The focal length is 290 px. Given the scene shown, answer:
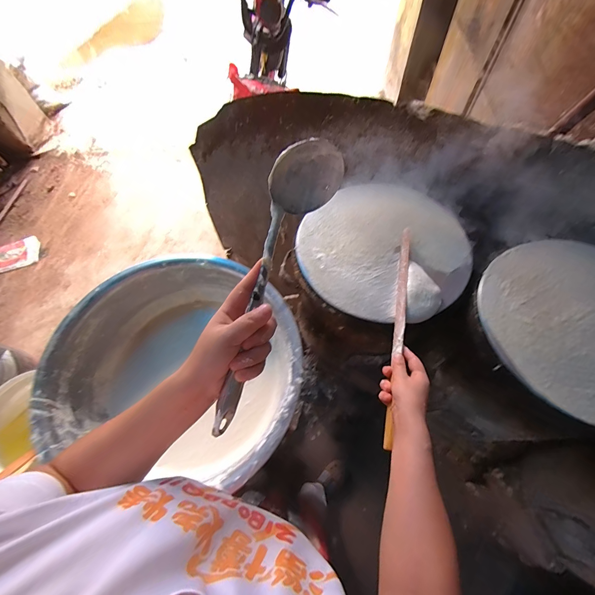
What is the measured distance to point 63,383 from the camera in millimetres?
669

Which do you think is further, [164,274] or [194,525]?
[164,274]

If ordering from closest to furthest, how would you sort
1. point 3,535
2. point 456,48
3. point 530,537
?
point 3,535
point 530,537
point 456,48

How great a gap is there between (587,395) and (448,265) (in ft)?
1.027

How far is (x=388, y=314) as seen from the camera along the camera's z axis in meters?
0.577

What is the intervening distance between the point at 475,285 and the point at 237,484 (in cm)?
62.0

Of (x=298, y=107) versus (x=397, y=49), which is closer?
(x=298, y=107)

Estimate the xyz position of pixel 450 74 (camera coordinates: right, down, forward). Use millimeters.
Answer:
(804, -1176, 1547)

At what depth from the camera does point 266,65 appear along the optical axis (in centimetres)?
178.4

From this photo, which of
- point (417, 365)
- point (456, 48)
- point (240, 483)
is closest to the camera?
point (417, 365)

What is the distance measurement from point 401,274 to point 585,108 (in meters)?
0.589

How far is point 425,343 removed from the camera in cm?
85.9

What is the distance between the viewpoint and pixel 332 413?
130.2cm

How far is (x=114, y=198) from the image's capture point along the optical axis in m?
2.166

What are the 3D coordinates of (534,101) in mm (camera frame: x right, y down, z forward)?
(758, -628, 941)

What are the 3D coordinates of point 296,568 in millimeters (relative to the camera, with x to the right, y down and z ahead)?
(-1, 242, 263)

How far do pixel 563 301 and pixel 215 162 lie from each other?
87.3 cm

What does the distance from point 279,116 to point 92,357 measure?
0.799 meters

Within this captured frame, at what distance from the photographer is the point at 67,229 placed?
2130mm

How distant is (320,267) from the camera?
2.057ft

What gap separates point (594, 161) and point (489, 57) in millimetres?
914

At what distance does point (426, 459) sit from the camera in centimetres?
37.9

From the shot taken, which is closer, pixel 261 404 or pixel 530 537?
pixel 261 404
